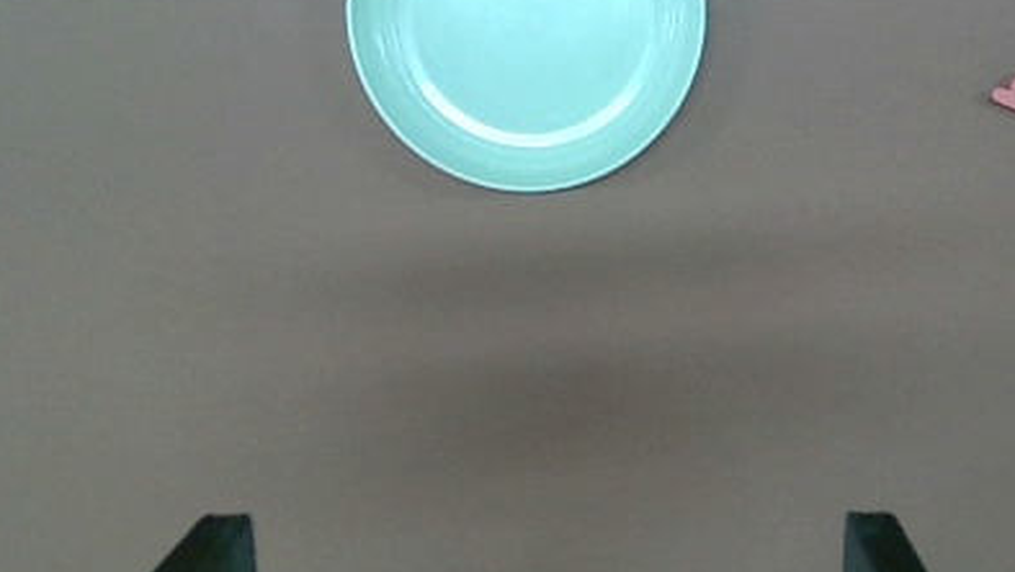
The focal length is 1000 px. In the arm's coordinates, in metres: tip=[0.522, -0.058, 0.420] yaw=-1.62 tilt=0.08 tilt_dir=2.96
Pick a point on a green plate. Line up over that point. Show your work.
Green plate: at (524, 6)
Spot straight below the gripper: (606, 144)
Gap right in the image ≈ -0.046 m
Gap up in the image ≈ 0.079 m
Image right, in the arm's axes = (cos(yaw), sin(yaw)) = (cos(-1.62), sin(-1.62)) = (-0.049, -0.999)
Image up, in the arm's axes = (-sin(yaw), cos(yaw)) = (0.999, -0.049)
Move = gap right × image right + gap up × image up = -0.046 × (-0.049, -0.999) + 0.079 × (0.999, -0.049) = (0.081, 0.042) m
Goal = tip + move = (0.522, -0.058) + (0.081, 0.042) = (0.603, -0.016) m
Distance to move = √(0.081² + 0.042²) = 0.091 m
Lined up to begin with (within 0.02 m)? 0.091 ≥ 0.02, so no
